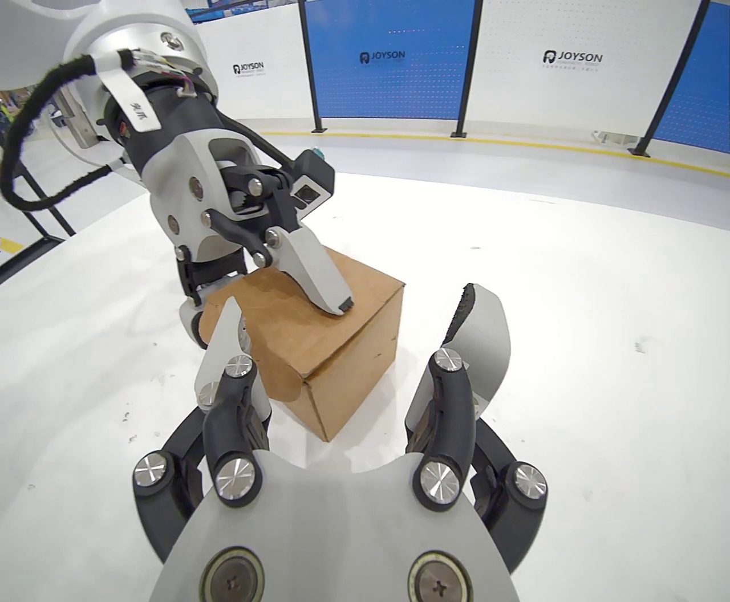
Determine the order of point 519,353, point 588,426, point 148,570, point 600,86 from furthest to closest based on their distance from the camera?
1. point 600,86
2. point 519,353
3. point 588,426
4. point 148,570

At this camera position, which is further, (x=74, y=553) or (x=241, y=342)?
(x=74, y=553)

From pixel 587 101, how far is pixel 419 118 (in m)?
1.249

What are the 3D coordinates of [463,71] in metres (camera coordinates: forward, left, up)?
(1.979, -0.856, 1.615)

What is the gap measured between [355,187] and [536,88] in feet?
7.892

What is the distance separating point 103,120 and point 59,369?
22.9cm

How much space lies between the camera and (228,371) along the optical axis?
0.085 meters

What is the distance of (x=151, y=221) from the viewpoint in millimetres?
407

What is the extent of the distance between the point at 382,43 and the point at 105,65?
8.600 feet

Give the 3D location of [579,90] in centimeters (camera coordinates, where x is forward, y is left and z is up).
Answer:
(181.5, -165.6, 141.0)

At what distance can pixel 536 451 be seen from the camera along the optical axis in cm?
16.0

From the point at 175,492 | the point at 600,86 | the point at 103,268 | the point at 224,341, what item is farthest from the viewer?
the point at 600,86

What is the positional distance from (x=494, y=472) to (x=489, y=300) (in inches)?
2.15

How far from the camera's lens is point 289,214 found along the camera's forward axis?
0.447 feet

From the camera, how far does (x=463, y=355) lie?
0.287 ft

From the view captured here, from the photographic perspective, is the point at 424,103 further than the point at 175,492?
Yes

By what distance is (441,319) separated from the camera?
23.8 cm

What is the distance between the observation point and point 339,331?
0.434ft

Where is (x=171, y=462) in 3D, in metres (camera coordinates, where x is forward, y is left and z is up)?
(0.071, 0.047, -0.046)

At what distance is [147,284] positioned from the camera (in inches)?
12.10

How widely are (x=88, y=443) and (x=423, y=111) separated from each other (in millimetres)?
2725

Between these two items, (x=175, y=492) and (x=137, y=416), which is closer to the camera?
(x=175, y=492)

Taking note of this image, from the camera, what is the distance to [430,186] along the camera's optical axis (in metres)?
0.401
